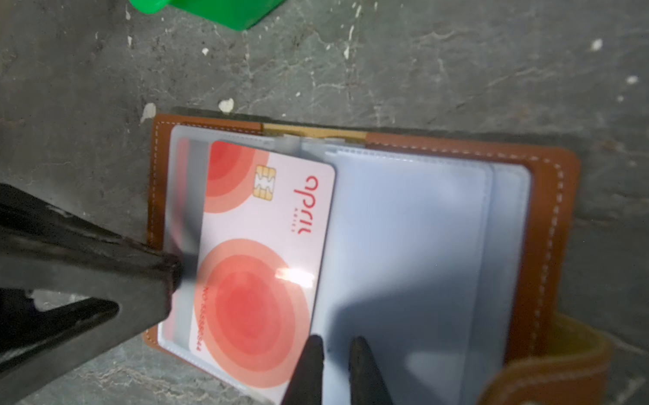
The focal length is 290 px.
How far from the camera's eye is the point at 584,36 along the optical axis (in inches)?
2.86

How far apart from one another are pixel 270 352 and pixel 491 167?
0.096 metres

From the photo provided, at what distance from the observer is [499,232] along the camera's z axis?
0.256ft

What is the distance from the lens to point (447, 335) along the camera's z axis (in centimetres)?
8.5

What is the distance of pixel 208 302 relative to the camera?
0.125 m

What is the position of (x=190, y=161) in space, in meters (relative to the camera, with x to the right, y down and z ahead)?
(-0.056, -0.017, 0.124)

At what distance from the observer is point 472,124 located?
86mm

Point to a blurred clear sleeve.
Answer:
[184, 193]

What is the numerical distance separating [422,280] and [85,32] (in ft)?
0.717

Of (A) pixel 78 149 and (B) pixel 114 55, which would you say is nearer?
(B) pixel 114 55

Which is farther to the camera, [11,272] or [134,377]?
[134,377]

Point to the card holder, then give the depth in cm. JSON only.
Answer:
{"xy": [553, 212], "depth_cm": 7.4}

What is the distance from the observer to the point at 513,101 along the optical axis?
8.1 cm

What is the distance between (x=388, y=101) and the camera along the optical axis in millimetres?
97

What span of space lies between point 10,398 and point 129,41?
14.7 centimetres

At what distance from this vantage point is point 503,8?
80 mm

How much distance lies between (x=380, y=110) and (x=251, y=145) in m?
0.049

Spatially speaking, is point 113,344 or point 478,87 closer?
point 478,87

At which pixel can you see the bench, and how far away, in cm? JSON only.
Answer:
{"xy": [524, 36], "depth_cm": 7.8}

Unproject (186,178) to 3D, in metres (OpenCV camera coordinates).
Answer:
(-0.058, -0.010, 0.126)
